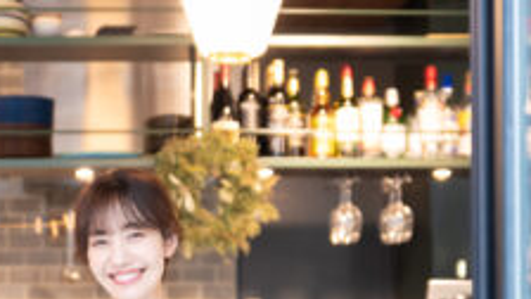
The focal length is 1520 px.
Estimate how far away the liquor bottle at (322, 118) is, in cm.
489.8
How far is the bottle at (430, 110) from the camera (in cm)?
491.2
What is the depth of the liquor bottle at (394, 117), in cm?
490.7
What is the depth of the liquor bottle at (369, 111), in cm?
490.4
